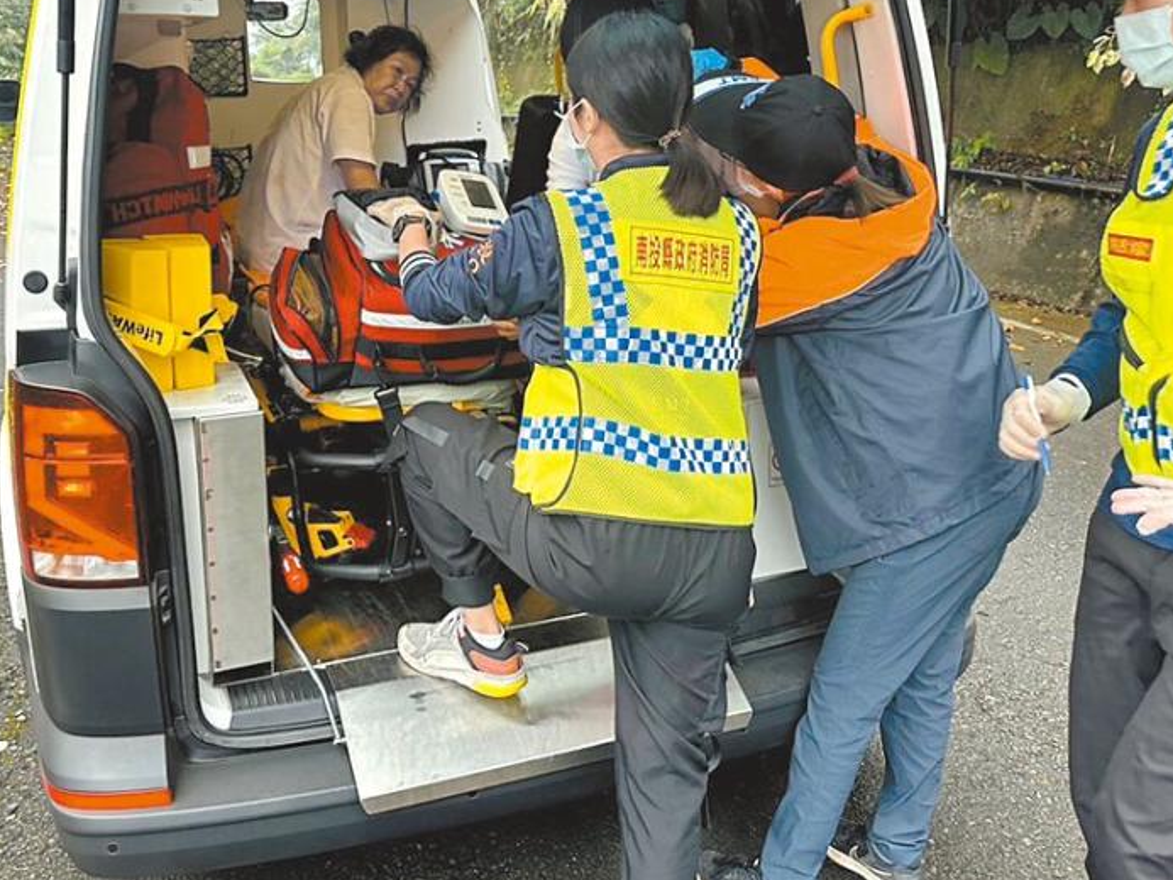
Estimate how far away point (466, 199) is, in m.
2.877
